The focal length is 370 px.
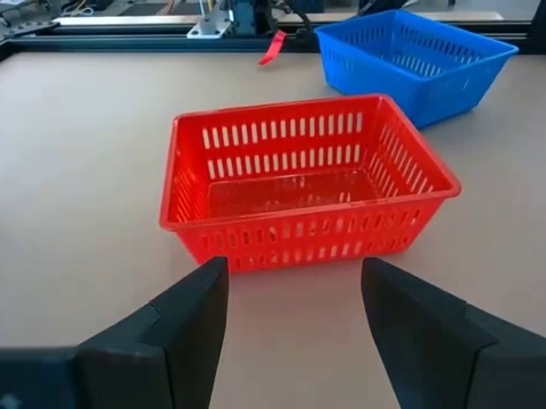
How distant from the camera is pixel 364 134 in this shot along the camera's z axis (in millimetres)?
274

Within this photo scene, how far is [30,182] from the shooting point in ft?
0.986

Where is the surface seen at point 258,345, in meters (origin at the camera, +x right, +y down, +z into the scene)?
(-0.008, 0.074, 0.190)

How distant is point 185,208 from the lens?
21.3cm

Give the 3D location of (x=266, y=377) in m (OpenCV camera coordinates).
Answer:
(-0.003, 0.084, 0.177)

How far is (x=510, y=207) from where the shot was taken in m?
0.257

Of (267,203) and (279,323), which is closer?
(279,323)

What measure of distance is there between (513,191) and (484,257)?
2.93 inches

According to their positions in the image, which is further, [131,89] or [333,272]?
[131,89]

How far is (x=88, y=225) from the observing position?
0.260m

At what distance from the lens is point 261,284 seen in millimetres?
218

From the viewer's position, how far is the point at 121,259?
0.773 ft

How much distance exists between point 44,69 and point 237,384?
0.499 meters

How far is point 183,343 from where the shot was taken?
64 millimetres

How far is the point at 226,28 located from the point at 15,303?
417 mm

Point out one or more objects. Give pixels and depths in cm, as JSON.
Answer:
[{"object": "red basket", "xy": [306, 181], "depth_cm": 28.4}]

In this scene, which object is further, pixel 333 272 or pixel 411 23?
pixel 411 23

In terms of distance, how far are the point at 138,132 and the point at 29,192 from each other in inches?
4.30
